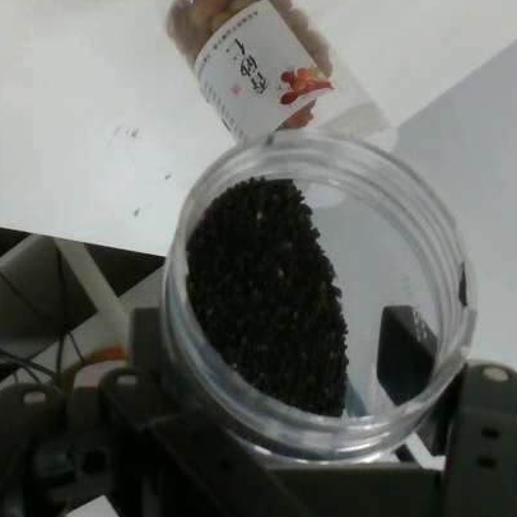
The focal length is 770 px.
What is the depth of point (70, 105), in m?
0.421
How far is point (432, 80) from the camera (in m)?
0.745
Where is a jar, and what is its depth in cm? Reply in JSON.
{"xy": [261, 63], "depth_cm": 36.5}
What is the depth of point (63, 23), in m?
0.358
